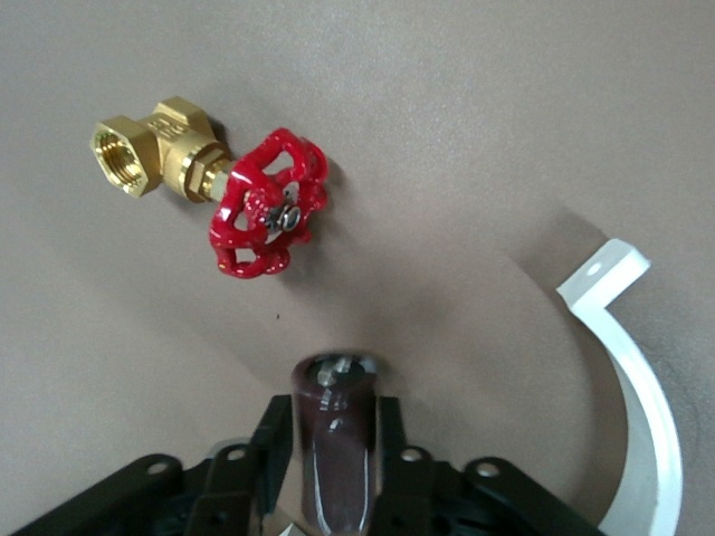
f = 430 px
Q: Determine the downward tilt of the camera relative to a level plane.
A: Roughly 75°.
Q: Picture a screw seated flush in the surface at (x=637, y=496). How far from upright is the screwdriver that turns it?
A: Roughly 90°.
